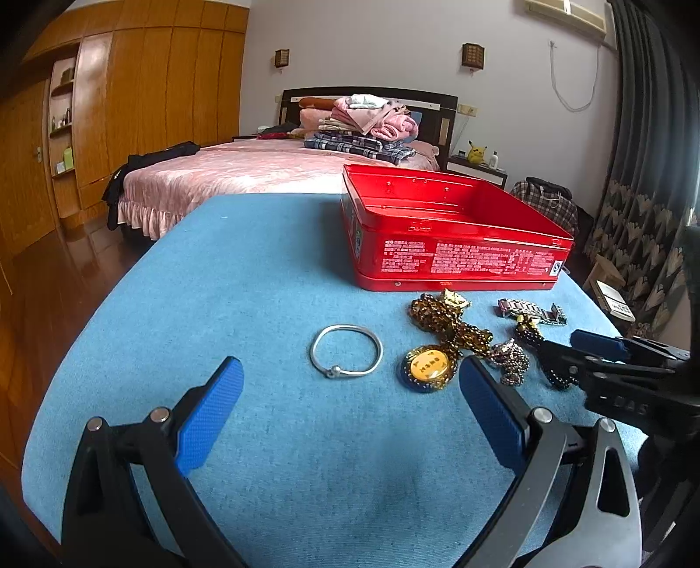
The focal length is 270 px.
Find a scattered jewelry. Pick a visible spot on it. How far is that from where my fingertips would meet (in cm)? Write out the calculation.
Where the fingertips would meet: pixel (351, 357), depth ≈ 13.1 cm
Scattered jewelry: pixel (331, 373), depth ≈ 15.3 cm
Ahead = object depth - fingertip depth = 15.3 - 13.1 = 2.2 cm
Right of the fingertips ≈ -1.2 cm
Down from the fingertips ≈ 1.6 cm
Total distance = sqrt(ahead^2 + right^2 + down^2) = sqrt(2.2^2 + (-1.2)^2 + 1.6^2) = 3.0 cm
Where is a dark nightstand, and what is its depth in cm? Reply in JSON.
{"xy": [455, 164], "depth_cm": 179.7}
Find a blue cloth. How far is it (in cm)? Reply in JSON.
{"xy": [368, 472], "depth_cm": 10.7}
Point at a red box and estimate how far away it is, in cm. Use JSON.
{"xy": [419, 229], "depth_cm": 19.8}
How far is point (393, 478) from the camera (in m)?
0.104
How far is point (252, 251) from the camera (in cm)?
27.1
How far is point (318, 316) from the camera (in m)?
0.198
